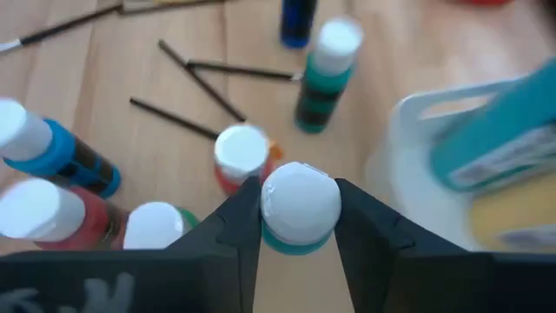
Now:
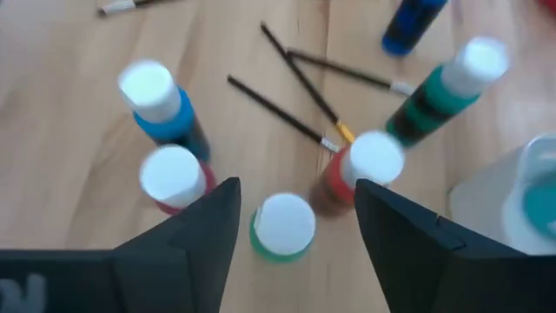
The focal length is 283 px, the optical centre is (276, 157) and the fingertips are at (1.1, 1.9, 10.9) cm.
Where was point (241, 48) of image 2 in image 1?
[142, 68]
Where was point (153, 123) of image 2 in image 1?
[24, 161]
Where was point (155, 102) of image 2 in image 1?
[8, 137]
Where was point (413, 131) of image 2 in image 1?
[316, 116]
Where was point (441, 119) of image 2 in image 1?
[331, 99]
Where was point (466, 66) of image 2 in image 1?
[326, 46]
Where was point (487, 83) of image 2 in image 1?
[351, 58]
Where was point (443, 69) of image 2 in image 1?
[314, 53]
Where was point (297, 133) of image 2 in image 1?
[207, 141]
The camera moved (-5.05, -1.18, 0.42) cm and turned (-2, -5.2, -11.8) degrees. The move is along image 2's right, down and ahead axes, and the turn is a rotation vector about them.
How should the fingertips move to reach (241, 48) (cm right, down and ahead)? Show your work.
Match in image 1: (142, 68)
Lens distortion: small
Without the rotation = (142, 68) rotated by (2, 5.2, 11.8) degrees = (192, 38)
Parallax in x = 192 − 241 = -49 px
Pixels from centre = 192 − 276 = -84 px
Depth = (focal length × move right − pixels from centre × move ahead) ÷ parallax = (283 × (-5.05) − (-84) × 0.42) ÷ (-49) = (-1429.15 − (-35.28)) ÷ (-49) = -1393.87 ÷ (-49) = 28.4 cm
Right of the camera = (x − centre x) × depth ÷ focal length = (241 − 276) × 28.4 ÷ 283 = -3.5 cm
Down from the camera = (y − centre y) × depth ÷ focal length = (48 − 157) × 28.4 ÷ 283 = -10.9 cm
Offset = (right, down, depth) − fingertips = (-3.5, -10.9, 28.4) − (1.1, 1.9, 10.9) = (-4.6, -12.8, 17.5) cm
Between the fingers? no
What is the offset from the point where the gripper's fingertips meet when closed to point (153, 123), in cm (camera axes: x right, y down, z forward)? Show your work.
Match in image 1: (24, 161)
Lens distortion: small
Without the rotation = (24, 161) rotated by (2, 5.2, 11.8) degrees = (71, 106)
Parallax in x = 71 − 153 = -82 px
Pixels from centre = 71 − 276 = -205 px
Depth = (focal length × move right − pixels from centre × move ahead) ÷ parallax = (283 × (-5.05) − (-205) × 0.42) ÷ (-82) = (-1429.15 − (-86.1)) ÷ (-82) = -1343.05 ÷ (-82) = 16.4 cm
Right of the camera = (x − centre x) × depth ÷ focal length = (153 − 276) × 16.4 ÷ 283 = -7.1 cm
Down from the camera = (y − centre y) × depth ÷ focal length = (123 − 157) × 16.4 ÷ 283 = -2.0 cm
Offset = (right, down, depth) − fingertips = (-7.1, -2.0, 16.4) − (1.1, 1.9, 10.9) = (-8.2, -3.9, 5.5) cm
Between the fingers? no
